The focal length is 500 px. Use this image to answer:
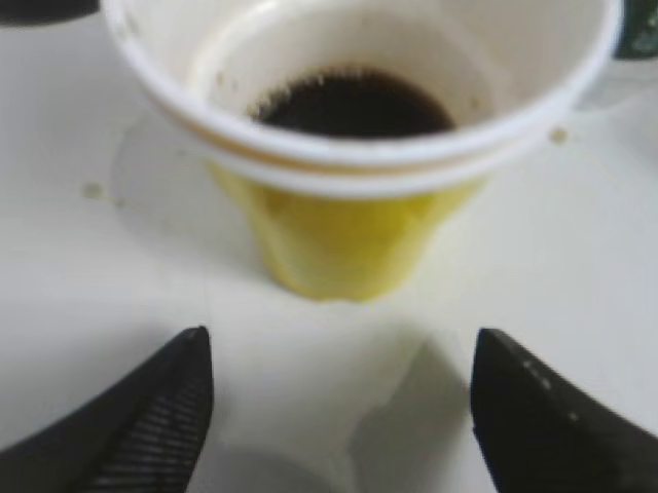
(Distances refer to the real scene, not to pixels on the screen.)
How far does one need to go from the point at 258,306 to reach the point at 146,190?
51mm

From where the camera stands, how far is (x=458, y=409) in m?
0.125

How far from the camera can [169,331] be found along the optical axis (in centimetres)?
13.2

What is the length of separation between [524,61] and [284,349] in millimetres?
87

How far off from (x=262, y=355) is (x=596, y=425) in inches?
3.09

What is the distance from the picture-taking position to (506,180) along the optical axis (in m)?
0.155

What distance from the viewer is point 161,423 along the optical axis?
88mm

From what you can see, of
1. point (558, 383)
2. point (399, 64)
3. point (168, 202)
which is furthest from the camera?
point (168, 202)

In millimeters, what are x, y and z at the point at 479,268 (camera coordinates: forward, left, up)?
(142, -42, -11)

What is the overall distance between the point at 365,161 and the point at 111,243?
0.340ft

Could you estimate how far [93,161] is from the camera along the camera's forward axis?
15.6 centimetres

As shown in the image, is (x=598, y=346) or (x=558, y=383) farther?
(x=598, y=346)

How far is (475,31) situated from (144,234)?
101 mm

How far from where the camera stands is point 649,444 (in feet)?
0.234

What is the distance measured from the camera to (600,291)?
0.139 m

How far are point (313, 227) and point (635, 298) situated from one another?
0.341 ft

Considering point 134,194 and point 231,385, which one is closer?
point 231,385

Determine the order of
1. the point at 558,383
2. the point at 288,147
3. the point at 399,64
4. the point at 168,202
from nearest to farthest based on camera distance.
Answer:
1. the point at 288,147
2. the point at 558,383
3. the point at 399,64
4. the point at 168,202

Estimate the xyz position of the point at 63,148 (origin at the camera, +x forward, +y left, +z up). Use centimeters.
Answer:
(15.8, 8.2, 2.5)

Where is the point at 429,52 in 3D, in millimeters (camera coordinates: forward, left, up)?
(112, -22, 39)

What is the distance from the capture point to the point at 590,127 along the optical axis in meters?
0.165

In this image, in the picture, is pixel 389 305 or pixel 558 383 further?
pixel 389 305

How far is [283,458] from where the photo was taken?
0.119 metres
